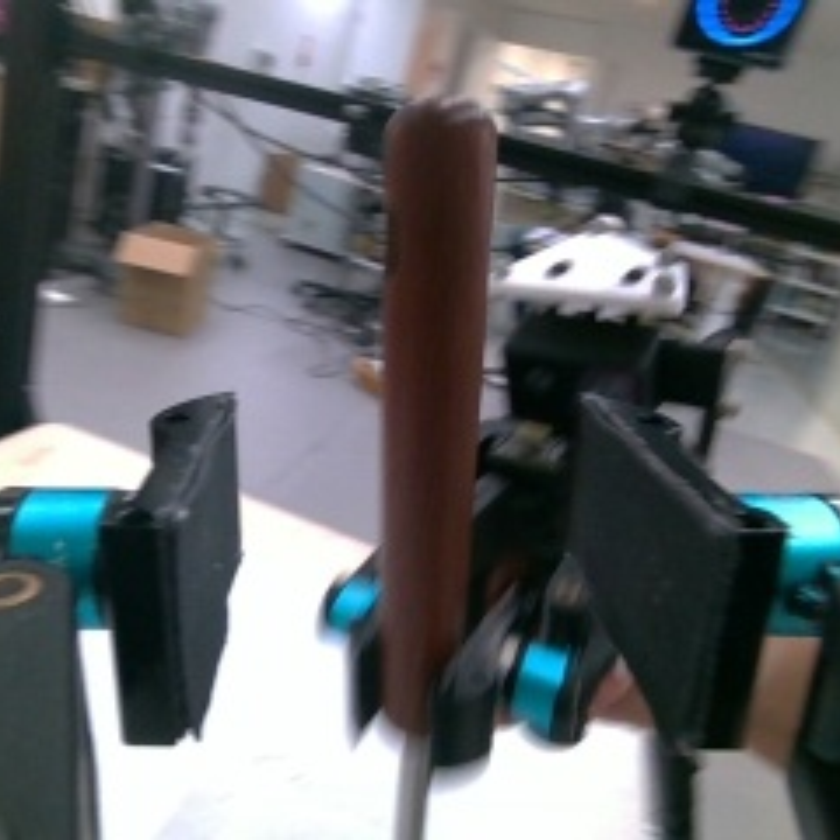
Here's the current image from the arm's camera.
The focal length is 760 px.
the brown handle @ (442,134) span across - 1.5 cm
